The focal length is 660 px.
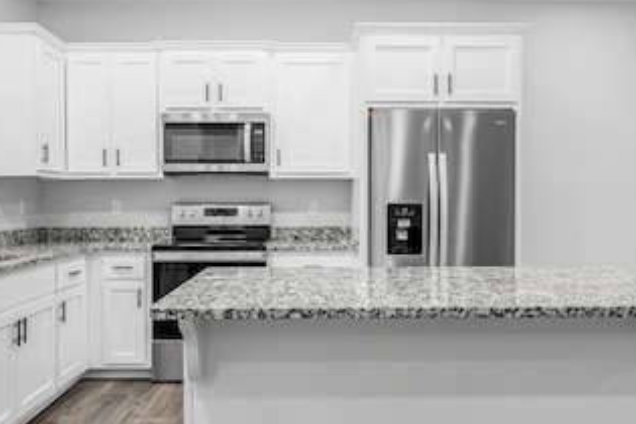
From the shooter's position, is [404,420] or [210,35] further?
[210,35]

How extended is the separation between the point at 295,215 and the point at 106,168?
141cm

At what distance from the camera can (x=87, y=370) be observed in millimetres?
4327

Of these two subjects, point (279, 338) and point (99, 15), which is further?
point (99, 15)

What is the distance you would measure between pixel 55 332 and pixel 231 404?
6.62 feet

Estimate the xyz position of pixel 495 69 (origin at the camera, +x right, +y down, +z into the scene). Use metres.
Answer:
(1.13, -0.91, 4.27)

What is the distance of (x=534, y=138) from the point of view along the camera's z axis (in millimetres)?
5016

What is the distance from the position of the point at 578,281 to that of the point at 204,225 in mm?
3046

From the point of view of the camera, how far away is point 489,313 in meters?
1.85

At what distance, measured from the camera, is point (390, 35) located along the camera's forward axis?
423 centimetres

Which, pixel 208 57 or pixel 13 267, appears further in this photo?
pixel 208 57

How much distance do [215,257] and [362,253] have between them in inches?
37.4

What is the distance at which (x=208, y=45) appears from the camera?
4521 millimetres

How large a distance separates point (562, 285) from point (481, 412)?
1.66 feet

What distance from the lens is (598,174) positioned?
16.5ft

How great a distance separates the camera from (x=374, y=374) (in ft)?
7.07

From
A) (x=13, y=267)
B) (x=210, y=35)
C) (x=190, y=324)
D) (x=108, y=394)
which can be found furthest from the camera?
(x=210, y=35)

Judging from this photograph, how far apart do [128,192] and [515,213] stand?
2772mm

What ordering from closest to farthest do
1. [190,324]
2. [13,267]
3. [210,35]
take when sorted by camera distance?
1. [190,324]
2. [13,267]
3. [210,35]

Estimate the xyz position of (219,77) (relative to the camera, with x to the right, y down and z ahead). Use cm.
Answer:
(-69, -93, 454)

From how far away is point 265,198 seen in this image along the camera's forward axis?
4945mm

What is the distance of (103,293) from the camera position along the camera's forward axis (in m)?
4.32

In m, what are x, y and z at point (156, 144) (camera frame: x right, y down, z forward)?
(-1.13, -0.47, 4.57)
